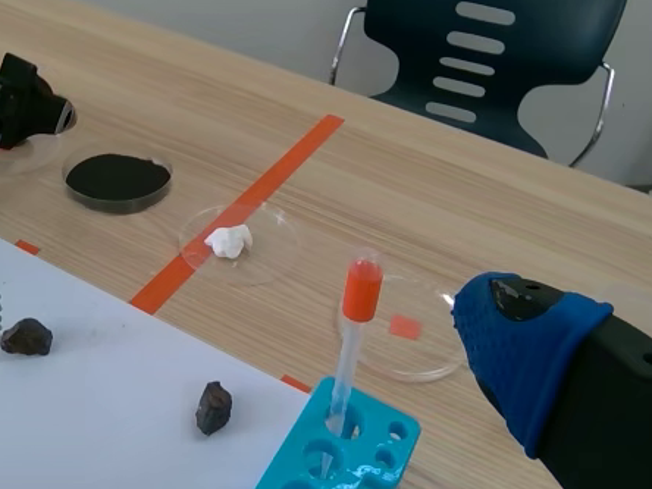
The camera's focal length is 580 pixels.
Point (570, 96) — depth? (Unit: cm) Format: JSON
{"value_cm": 161.0}
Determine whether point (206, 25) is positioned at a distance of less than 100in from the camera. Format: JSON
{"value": true}
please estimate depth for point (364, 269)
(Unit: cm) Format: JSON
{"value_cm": 20.6}
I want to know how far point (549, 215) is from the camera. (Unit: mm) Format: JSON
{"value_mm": 531}
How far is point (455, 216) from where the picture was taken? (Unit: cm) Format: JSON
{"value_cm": 50.6}
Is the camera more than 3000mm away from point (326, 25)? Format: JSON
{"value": false}
